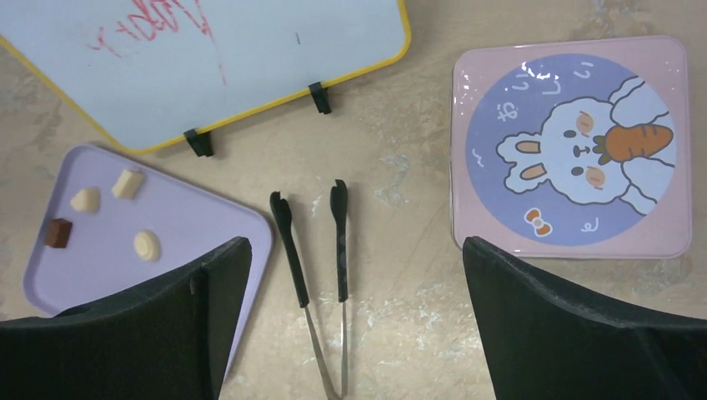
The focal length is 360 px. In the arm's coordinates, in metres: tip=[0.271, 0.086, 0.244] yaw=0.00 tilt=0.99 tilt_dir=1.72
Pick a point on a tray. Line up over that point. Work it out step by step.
Tray: pixel (570, 110)
Where the gripper would land: (409, 236)
Error right in the picture ≈ 0.141 m
Error up in the picture ≈ 0.106 m
Picture right, in the arm's axes = (cos(yaw), sin(yaw)) = (cos(0.00), sin(0.00)) = (1.000, 0.000)
Picture up, in the arm's axes = (-sin(yaw), cos(yaw)) = (0.000, 1.000)
Move = error right × picture right + error up × picture up = 0.141 × (1.000, 0.000) + 0.106 × (0.000, 1.000) = (0.141, 0.106) m
New position = tip + move = (0.271, 0.086) + (0.141, 0.106) = (0.412, 0.192) m
Length of the move = √(0.141² + 0.106²) = 0.176 m
Lined up before the move (within 0.02 m)? 0.176 ≥ 0.02, so no
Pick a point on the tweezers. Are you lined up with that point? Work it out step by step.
Tweezers: pixel (339, 192)
Where the gripper would land: (409, 236)
Error right in the picture ≈ -0.067 m
Error up in the picture ≈ 0.045 m
Picture right, in the arm's axes = (cos(yaw), sin(yaw)) = (cos(0.00), sin(0.00)) = (1.000, 0.000)
Picture up, in the arm's axes = (-sin(yaw), cos(yaw)) = (0.000, 1.000)
Move = error right × picture right + error up × picture up = -0.067 × (1.000, 0.000) + 0.045 × (0.000, 1.000) = (-0.067, 0.045) m
New position = tip + move = (0.271, 0.086) + (-0.067, 0.045) = (0.204, 0.131) m
Length of the move = √((-0.067)² + 0.045²) = 0.081 m
Lined up (within 0.02 m)? 0.081 ≥ 0.02, so no
